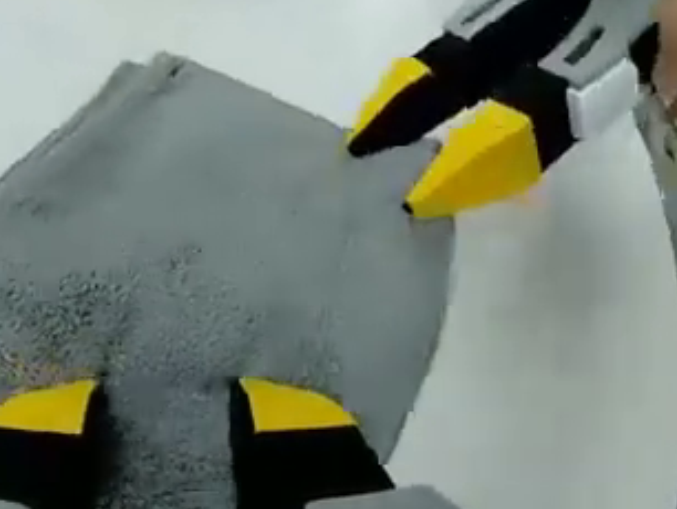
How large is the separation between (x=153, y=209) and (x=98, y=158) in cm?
3.0

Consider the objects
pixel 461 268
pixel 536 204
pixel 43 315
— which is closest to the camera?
pixel 43 315

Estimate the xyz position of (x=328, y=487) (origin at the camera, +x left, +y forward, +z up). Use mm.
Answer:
(-1, 76, -41)

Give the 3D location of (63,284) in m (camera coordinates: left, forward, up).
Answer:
(0.075, 0.115, -0.011)

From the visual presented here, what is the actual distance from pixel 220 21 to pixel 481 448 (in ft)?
1.013

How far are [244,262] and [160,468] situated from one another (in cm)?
6.6

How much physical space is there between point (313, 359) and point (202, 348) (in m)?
0.031

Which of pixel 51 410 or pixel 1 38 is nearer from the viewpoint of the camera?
pixel 51 410

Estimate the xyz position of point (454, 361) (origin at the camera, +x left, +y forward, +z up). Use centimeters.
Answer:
(-5.0, 18.6, -4.4)

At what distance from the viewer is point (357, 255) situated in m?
0.158

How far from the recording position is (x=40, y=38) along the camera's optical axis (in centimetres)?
24.3

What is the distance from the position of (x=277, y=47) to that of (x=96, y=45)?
4.83 inches

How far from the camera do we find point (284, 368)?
12.8 cm

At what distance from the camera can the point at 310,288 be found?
0.144 m

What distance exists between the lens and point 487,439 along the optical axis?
169mm

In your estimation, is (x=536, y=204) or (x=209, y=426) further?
(x=536, y=204)

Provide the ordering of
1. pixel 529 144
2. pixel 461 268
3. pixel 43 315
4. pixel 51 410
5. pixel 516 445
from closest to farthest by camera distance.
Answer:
1. pixel 51 410
2. pixel 43 315
3. pixel 529 144
4. pixel 516 445
5. pixel 461 268

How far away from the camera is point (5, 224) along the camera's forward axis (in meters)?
0.118

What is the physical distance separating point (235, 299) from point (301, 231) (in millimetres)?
35

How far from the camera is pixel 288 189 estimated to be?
165mm

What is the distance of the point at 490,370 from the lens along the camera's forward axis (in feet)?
0.615

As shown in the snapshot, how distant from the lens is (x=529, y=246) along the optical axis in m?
0.238

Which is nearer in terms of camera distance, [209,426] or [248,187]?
[209,426]
